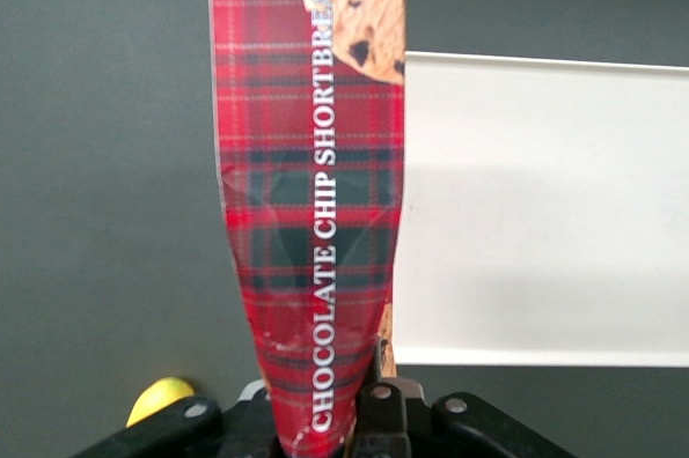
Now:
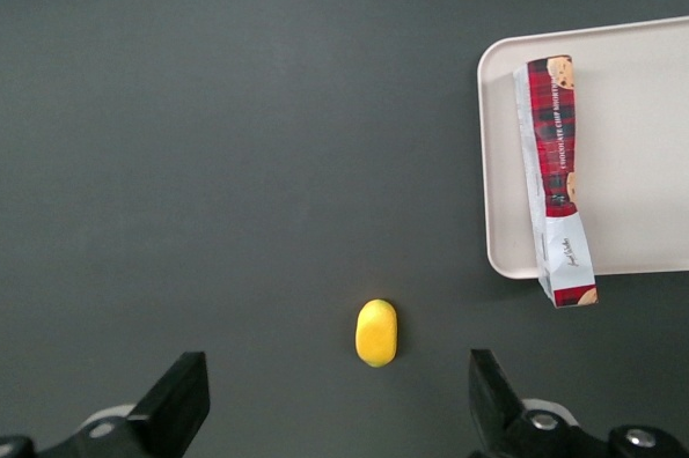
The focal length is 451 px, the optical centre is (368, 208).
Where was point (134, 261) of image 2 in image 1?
out of view
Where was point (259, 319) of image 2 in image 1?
out of view
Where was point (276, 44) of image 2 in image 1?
[79, 3]
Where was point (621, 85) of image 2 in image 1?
[502, 134]
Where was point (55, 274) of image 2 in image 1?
out of view
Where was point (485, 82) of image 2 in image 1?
hidden
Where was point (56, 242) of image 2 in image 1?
out of view
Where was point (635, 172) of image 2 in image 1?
[509, 238]
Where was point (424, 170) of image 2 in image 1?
hidden
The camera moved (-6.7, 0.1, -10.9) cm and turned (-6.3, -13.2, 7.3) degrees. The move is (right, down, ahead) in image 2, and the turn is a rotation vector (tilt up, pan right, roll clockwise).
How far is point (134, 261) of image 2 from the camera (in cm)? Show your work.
Same point in image 1: out of view, so can't triangulate
Depth ≈ 58.3 cm
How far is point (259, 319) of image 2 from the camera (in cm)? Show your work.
Same point in image 1: out of view, so can't triangulate
Depth ≈ 57.5 cm
